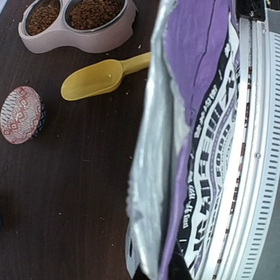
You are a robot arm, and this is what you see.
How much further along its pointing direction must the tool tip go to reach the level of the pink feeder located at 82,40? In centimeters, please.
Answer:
34.4
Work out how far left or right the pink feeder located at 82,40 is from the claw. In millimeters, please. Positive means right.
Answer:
-162
